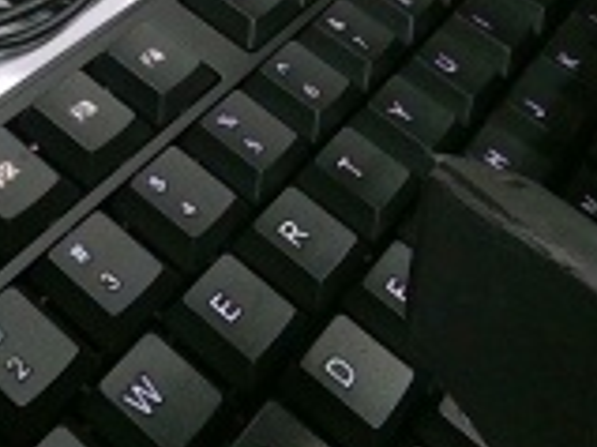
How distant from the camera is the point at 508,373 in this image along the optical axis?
85 mm

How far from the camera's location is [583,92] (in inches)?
7.20

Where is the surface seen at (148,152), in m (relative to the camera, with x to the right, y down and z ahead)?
(-0.026, -0.012, 0.139)

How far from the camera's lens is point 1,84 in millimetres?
158

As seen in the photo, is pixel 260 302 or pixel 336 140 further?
pixel 336 140

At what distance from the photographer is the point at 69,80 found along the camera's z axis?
0.138m

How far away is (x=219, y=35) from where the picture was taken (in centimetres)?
16.0

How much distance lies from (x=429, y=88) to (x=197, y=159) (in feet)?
0.171

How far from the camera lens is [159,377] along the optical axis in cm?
11.6

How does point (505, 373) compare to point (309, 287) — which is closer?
point (505, 373)

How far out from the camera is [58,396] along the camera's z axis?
11.1 centimetres

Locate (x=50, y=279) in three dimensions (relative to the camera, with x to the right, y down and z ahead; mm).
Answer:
(-37, 9, 119)

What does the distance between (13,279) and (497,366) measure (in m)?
0.069

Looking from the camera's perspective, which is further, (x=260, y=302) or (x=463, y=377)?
(x=260, y=302)

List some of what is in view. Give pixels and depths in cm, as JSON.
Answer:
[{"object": "keyboard", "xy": [358, 46], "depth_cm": 16.6}]

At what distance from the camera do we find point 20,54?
0.164 meters

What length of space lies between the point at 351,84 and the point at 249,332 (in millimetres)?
58
